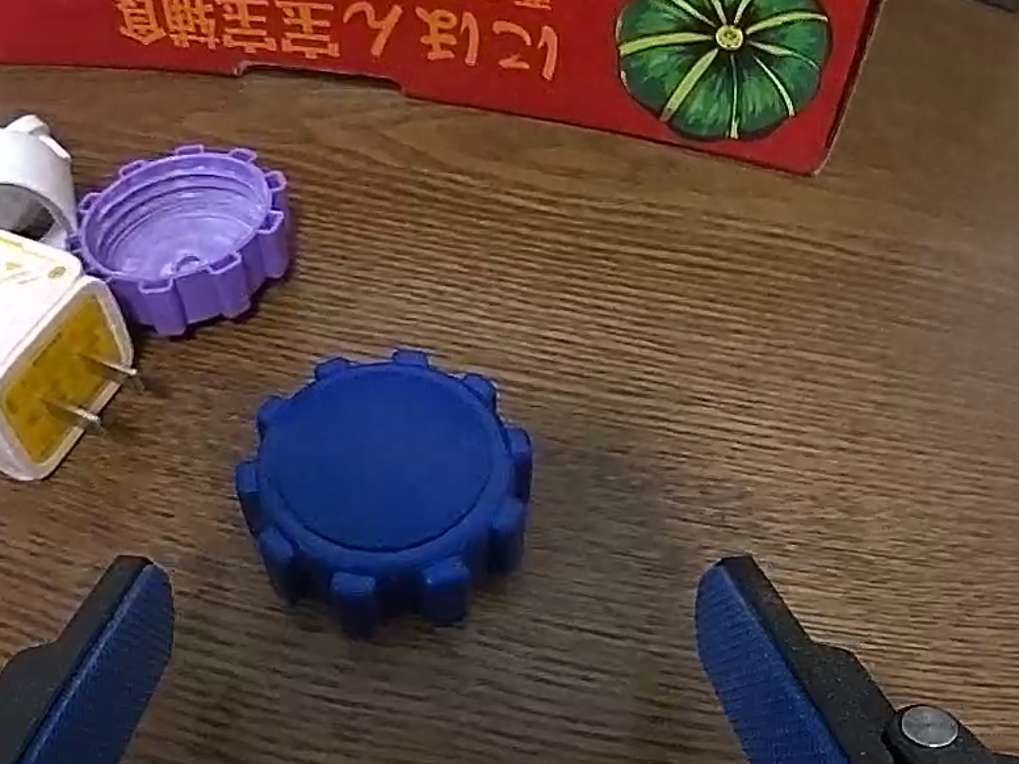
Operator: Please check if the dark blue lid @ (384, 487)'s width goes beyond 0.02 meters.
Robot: Yep
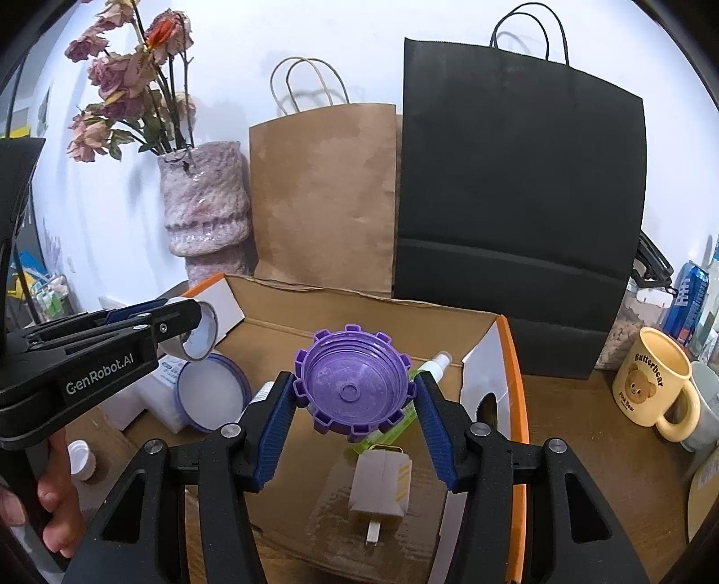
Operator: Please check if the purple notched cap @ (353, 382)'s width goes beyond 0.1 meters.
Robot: Nope
